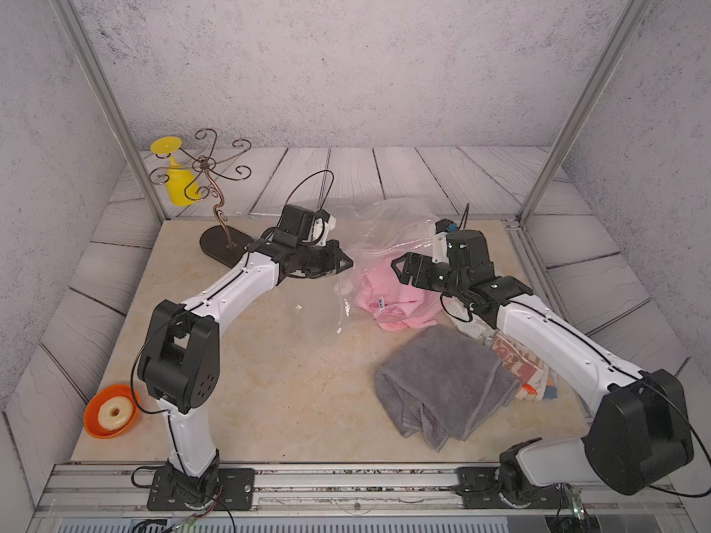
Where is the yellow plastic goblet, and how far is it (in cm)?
(181, 182), 98.1 cm
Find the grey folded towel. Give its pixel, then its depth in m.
(441, 386), 0.834 m
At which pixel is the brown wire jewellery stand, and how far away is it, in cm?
(205, 163), 92.0 cm
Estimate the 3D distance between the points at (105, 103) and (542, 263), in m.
1.301
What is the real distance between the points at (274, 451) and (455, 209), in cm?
89.8
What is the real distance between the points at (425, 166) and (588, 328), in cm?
60.7
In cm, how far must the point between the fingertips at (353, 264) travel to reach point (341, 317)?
12.8
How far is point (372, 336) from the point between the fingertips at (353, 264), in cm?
21.5
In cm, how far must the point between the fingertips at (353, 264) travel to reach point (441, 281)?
22.2
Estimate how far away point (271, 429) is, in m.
0.826
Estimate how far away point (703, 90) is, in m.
0.676
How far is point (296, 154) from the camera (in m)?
1.099
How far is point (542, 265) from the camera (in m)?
1.170
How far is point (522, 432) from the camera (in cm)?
81.9
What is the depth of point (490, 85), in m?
0.948
